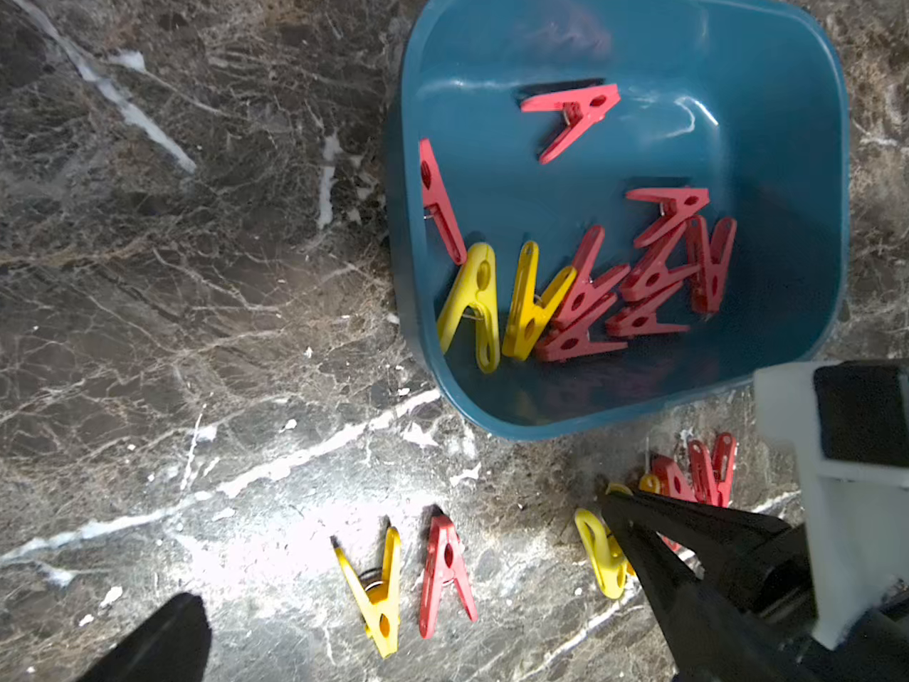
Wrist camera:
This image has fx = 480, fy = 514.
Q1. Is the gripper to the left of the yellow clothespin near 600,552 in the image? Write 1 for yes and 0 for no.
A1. 1

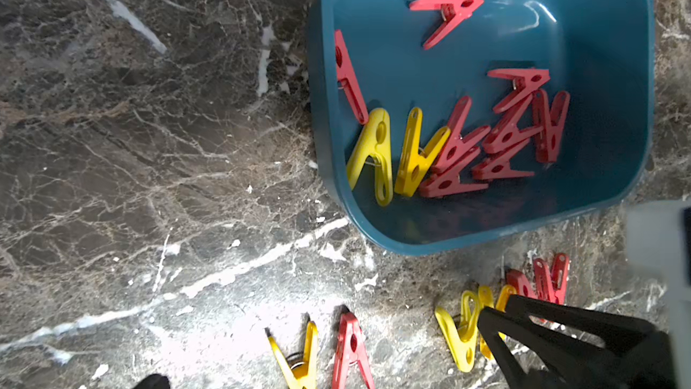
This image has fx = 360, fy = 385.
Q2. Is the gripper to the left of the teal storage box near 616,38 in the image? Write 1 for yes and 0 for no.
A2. 1

